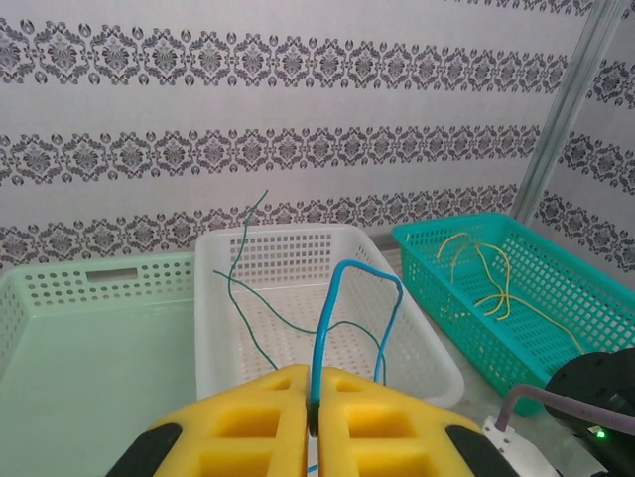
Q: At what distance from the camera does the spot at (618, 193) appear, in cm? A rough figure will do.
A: Roughly 72 centimeters.
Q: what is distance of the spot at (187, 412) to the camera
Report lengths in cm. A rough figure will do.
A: Maybe 7 centimeters.
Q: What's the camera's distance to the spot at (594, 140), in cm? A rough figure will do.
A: Approximately 75 centimeters.
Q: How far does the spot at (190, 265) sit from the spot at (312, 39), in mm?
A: My estimate is 379 millimeters.
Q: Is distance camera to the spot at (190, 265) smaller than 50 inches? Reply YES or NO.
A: YES
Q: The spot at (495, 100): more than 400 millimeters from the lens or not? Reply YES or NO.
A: YES
